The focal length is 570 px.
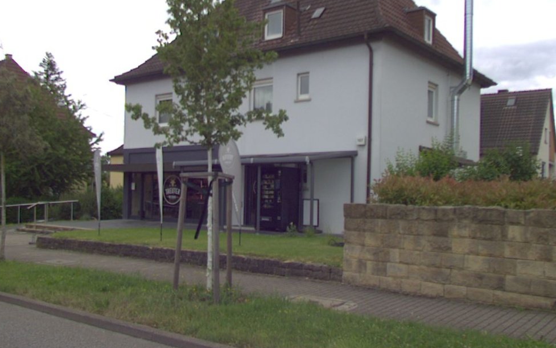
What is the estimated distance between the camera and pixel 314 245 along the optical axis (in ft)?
43.5

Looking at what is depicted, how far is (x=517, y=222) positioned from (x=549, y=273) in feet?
2.44

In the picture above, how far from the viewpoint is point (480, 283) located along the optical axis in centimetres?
843

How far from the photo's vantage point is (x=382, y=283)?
365 inches

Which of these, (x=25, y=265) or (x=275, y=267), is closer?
(x=275, y=267)

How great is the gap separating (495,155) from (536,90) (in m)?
29.9

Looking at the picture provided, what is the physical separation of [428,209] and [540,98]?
3885 centimetres

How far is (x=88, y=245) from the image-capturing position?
14015 millimetres

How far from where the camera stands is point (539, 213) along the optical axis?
8028 millimetres

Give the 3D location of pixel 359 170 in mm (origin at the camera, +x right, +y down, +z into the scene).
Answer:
(2577, -97, 18608)

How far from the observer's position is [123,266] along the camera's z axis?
38.7ft

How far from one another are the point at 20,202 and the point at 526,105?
1420 inches

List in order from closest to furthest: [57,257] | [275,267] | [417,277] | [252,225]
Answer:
[417,277] → [275,267] → [57,257] → [252,225]

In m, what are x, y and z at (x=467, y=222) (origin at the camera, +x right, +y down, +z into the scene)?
(2.73, 0.70, 8.60)

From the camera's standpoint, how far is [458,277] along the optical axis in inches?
338

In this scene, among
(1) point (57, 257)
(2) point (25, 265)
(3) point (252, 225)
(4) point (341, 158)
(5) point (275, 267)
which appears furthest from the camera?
(3) point (252, 225)

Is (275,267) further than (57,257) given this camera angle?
No

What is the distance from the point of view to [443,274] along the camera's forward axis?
28.7ft

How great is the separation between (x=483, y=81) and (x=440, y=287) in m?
18.5

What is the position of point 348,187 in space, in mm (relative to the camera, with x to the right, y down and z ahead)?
(2251, 416, 18830)

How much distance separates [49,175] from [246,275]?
2806 centimetres

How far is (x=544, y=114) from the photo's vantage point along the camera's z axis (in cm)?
4206

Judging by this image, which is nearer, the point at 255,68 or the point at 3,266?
the point at 255,68
